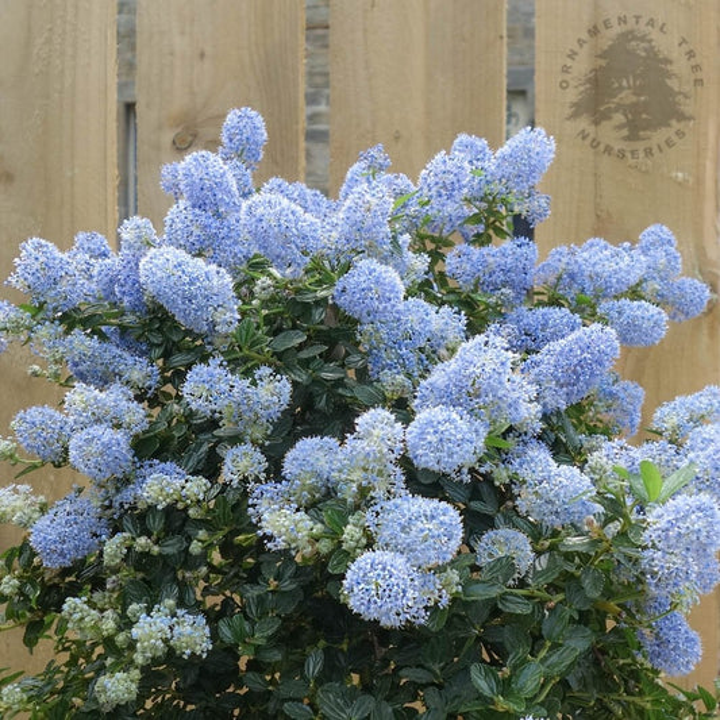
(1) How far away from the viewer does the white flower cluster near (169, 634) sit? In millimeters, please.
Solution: around 963 millimeters
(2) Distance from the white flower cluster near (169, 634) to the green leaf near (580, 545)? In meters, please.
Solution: around 0.238 meters
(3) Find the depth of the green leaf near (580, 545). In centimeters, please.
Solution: around 96.6 centimeters
